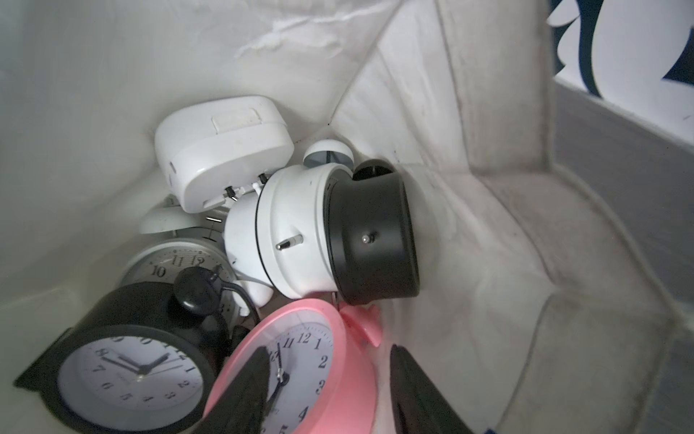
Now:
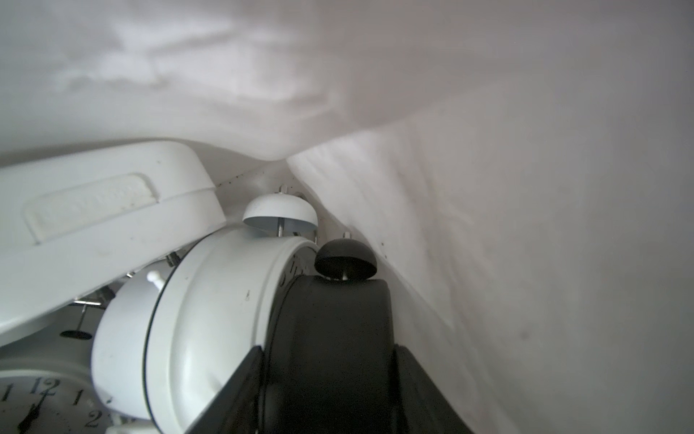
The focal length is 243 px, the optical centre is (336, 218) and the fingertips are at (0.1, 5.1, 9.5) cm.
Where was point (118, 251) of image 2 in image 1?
[245, 143]
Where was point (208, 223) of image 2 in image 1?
[284, 140]
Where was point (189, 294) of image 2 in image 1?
[277, 190]
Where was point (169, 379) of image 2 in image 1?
[270, 231]
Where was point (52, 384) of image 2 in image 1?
[201, 261]
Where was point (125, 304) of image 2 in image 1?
[238, 208]
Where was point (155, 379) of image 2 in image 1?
[262, 232]
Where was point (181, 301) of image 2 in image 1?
[273, 193]
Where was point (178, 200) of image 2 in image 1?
[269, 124]
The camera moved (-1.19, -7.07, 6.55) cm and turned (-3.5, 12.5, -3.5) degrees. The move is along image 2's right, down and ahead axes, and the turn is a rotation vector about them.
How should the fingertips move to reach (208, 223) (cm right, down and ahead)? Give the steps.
Same point in image 1: (284, 140)
Lens distortion: small, but non-square pixels can throw off triangulation
Estimated depth: about 12.6 cm
Right of the camera = (x - centre x) * depth / focal length = (208 - 336) * 12.6 / 243 = -6.6 cm
Down from the camera = (y - centre y) * depth / focal length = (223 - 218) * 12.6 / 243 = 0.3 cm
Offset = (right, down, depth) - fingertips = (-6.6, 0.3, 12.6) - (0.1, 5.1, 9.5) = (-6.7, -4.8, 3.1) cm
Between the fingers? no
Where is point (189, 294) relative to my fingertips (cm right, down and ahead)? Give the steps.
Same point in image 1: (277, 190)
Lens distortion: small
Without the rotation = (277, 190) rotated by (3.5, -12.5, 3.5) degrees = (218, 166)
Shift in y = 166 - 294 = -128 px
Pixels from centre = 166 - 218 = -52 px
Depth = (focal length * move down - pixels from centre * move ahead) / shift = (243 * (-7.07) - (-52) * 6.55) / (-128) = (-1718.01 - (-340.6)) / (-128) = -1377.41 / (-128) = 10.8 cm
Right of the camera: about -6.5 cm
Down from the camera: about 3.1 cm
Offset = (right, down, depth) - fingertips = (-6.5, 3.1, 10.8) - (0.1, 5.1, 9.5) = (-6.6, -2.0, 1.3) cm
Between the fingers? no
